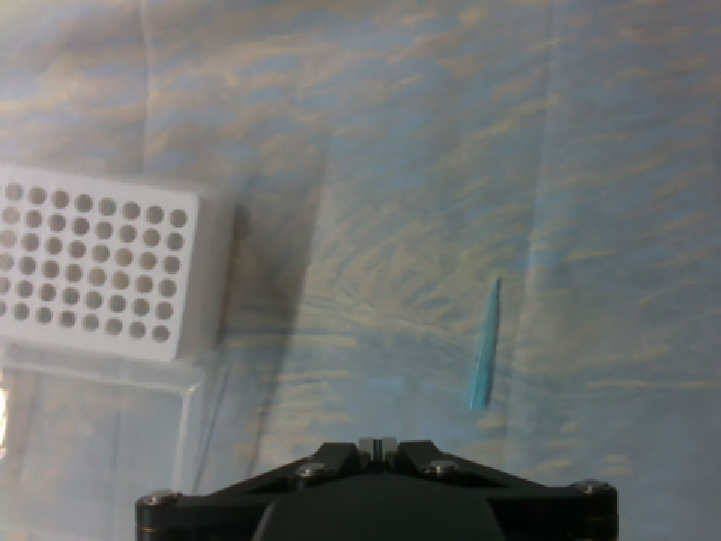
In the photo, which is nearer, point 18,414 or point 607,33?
point 607,33

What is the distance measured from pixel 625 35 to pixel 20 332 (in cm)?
32.3

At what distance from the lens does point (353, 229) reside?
1.161 feet

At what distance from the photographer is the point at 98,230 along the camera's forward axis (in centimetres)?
30.5

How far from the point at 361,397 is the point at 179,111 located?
176mm

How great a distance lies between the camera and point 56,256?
12.03 inches

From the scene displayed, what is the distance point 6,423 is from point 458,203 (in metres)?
0.263

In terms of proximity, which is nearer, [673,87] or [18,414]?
[673,87]

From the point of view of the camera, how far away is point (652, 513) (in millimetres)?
354

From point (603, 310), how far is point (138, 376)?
245mm

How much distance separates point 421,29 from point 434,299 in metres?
0.140

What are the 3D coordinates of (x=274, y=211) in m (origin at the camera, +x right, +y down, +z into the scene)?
(-0.045, -0.031, 0.355)

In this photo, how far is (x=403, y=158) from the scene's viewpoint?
35.1 centimetres

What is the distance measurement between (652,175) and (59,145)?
30.6 cm

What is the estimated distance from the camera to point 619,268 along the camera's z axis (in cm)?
34.8

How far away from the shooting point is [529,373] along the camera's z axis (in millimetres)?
353

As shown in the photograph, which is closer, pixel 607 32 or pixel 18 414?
pixel 607 32

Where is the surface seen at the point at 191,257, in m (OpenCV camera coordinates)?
(-0.074, -0.006, 0.302)

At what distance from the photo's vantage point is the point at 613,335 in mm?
350

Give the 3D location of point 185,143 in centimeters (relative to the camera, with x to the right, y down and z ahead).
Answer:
(-9.0, -6.6, 35.5)

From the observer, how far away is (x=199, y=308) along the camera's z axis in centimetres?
32.3
